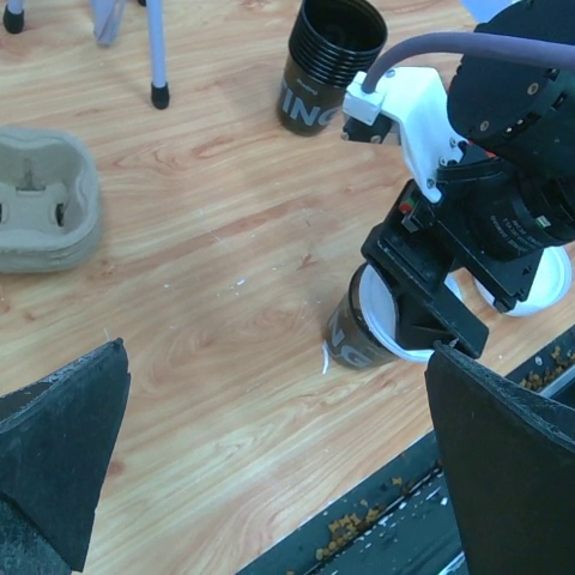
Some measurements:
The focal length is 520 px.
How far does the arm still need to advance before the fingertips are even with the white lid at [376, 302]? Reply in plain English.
Along the tool axis, the white lid at [376, 302] sits beyond the tool tip by 15.5 cm.
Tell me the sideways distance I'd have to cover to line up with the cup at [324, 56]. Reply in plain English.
For the fingers to line up with the cup at [324, 56], the hand should shift 3.9 cm to the right.
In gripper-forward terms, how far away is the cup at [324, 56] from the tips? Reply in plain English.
In the gripper's forward direction, the gap from the tips to the cup at [324, 56] measures 40.0 cm.
